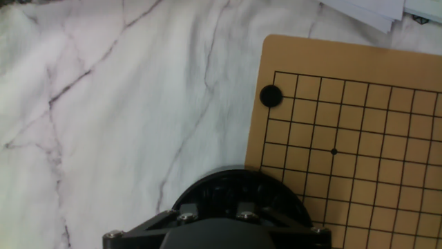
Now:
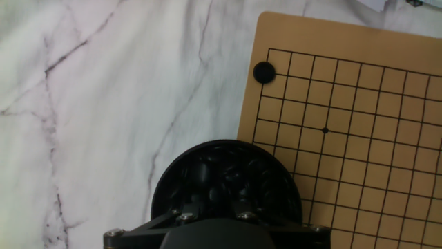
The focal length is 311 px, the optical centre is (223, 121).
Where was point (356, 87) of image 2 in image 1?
[364, 107]
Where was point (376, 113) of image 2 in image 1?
[384, 133]
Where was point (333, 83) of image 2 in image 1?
[341, 104]
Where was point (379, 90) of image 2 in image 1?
[387, 110]
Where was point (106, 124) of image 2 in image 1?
[113, 153]
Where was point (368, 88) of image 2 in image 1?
[376, 108]
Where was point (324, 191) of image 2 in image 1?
[334, 213]
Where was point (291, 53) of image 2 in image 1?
[298, 75]
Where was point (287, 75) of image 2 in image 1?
[294, 97]
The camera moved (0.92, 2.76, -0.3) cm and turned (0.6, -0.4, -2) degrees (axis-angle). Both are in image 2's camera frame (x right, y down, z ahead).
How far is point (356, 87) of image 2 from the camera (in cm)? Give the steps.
Same point in image 1: (364, 107)
Lens distortion: small
Without the rotation = (364, 107) rotated by (-0.6, 0.4, 2) degrees = (367, 115)
Parallax in y = 115 - 87 = 28 px
Pixels from centre = 115 - 121 = -6 px
Depth = (focal length * move down - pixels from centre * move ahead) / parallax = (311 * 2.76 - (-6) * (-0.3)) / 28 = (858.36 - 1.8) / 28 = 856.56 / 28 = 30.6 cm
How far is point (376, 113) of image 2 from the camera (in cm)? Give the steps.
Same point in image 1: (384, 133)
Lens distortion: small
Without the rotation = (384, 133) rotated by (-0.6, 0.4, 2) degrees = (386, 142)
Parallax in y = 142 - 113 = 29 px
Pixels from centre = 142 - 121 = 21 px
Depth = (focal length * move down - pixels from centre * move ahead) / parallax = (311 * 2.76 - 21 * (-0.3)) / 29 = (858.36 - (-6.3)) / 29 = 864.66 / 29 = 29.8 cm
